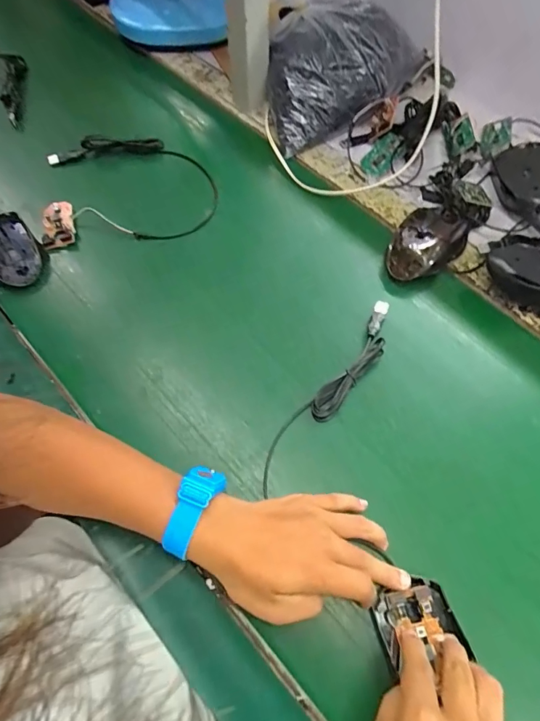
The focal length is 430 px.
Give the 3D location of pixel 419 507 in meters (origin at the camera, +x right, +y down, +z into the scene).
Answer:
(0.136, 0.133, 0.392)

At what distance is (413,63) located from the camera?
62.4 centimetres

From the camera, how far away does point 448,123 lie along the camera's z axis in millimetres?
616

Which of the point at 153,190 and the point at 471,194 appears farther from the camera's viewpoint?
the point at 153,190

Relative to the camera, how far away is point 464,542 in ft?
1.256

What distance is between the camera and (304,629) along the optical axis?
348mm

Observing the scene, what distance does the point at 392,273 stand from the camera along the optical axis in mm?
483

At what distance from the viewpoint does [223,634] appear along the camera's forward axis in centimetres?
34.7

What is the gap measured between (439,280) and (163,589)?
1.394ft

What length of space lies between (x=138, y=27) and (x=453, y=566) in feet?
2.621

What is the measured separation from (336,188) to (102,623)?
0.561 m

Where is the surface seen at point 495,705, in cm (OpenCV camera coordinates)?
(14.1, 21.5, 27.0)

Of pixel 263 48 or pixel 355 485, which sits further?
pixel 263 48

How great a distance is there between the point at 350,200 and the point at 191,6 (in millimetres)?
405

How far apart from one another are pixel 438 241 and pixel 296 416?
0.246 metres

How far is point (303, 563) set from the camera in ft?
1.009

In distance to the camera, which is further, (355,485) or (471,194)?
(471,194)

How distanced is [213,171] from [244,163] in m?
0.047

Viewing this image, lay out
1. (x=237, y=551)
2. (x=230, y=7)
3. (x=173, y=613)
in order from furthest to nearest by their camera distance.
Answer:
1. (x=230, y=7)
2. (x=173, y=613)
3. (x=237, y=551)

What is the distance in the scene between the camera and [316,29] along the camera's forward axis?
559 mm

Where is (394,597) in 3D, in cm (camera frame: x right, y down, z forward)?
(10.0, 19.1, 34.8)

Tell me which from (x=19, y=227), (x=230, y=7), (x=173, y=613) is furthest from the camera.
(x=230, y=7)

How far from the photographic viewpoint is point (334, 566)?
31.0cm
